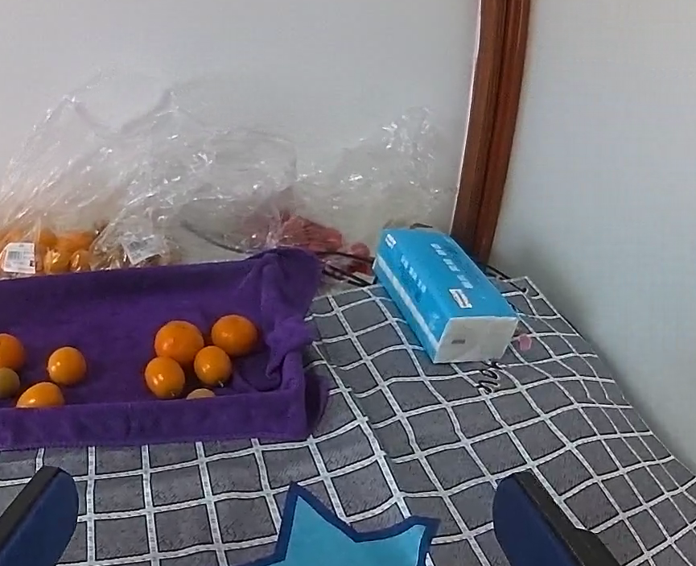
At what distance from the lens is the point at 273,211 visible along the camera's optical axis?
0.529m

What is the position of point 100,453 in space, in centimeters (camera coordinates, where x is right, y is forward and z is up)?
(-18.5, 32.3, -12.7)

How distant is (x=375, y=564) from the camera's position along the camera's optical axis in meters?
0.274

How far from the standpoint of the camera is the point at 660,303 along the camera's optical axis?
464 millimetres

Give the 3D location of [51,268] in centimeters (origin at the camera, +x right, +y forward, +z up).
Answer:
(-34.1, 50.1, 2.4)

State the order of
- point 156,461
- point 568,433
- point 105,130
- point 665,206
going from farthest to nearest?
point 105,130, point 665,206, point 568,433, point 156,461

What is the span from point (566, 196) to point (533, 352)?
0.229 meters

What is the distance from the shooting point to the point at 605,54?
0.490 meters

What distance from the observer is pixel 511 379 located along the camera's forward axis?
1.444 feet

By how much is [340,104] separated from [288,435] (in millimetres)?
468

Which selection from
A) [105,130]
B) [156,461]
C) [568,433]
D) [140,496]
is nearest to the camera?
[140,496]

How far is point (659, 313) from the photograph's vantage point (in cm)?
46.5

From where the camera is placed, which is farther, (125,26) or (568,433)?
(125,26)

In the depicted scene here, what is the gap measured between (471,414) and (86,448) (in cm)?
31.0

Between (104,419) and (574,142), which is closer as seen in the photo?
(104,419)

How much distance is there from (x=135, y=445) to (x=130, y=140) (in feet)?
1.246

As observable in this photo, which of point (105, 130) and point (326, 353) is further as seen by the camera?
point (105, 130)

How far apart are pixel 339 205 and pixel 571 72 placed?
356 millimetres

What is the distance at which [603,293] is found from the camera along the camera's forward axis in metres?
0.550

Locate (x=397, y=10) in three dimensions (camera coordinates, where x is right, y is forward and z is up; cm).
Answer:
(7.8, 61.0, 37.5)

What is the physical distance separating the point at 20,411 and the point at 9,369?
7.0 centimetres

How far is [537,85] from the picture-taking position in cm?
61.8

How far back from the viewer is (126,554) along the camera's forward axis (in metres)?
0.254
